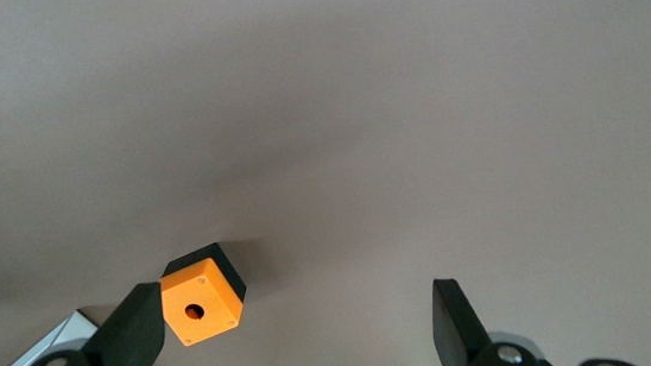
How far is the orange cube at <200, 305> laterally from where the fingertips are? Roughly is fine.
128 millimetres to the left
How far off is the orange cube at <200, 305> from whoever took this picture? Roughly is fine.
About 506 millimetres
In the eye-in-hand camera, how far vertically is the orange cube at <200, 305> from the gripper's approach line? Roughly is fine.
184 millimetres down
